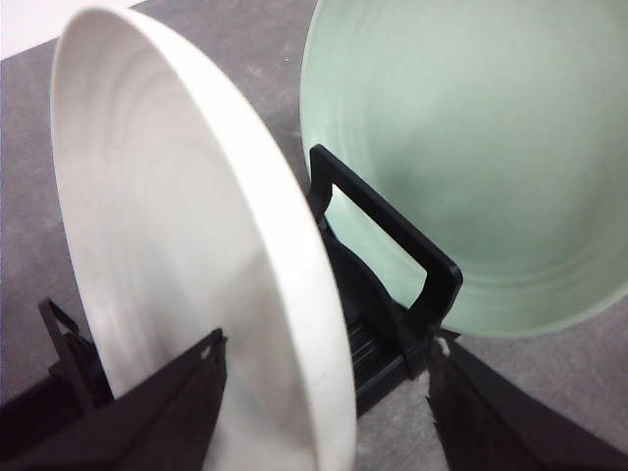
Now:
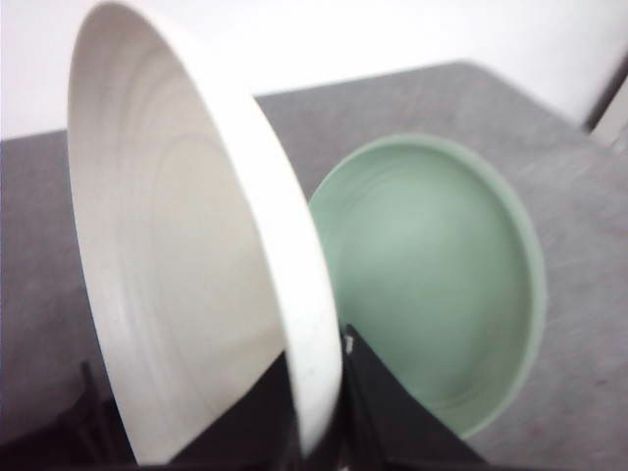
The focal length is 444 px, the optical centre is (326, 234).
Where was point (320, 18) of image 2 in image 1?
out of view
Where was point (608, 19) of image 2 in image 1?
out of view
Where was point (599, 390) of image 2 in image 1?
out of view
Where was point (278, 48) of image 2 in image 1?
out of view
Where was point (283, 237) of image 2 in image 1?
moved
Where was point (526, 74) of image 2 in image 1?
out of view
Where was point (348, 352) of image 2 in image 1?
on the gripper
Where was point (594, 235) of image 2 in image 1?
out of view
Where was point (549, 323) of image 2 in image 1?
out of view
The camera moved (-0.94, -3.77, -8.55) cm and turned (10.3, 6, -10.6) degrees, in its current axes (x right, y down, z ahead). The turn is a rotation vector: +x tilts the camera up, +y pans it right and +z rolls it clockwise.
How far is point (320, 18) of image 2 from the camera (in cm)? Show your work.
Match in image 1: out of view, so can't triangulate
Depth ≈ 63.3 cm
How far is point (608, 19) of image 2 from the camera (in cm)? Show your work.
Match in image 1: out of view, so can't triangulate
Depth ≈ 103.6 cm
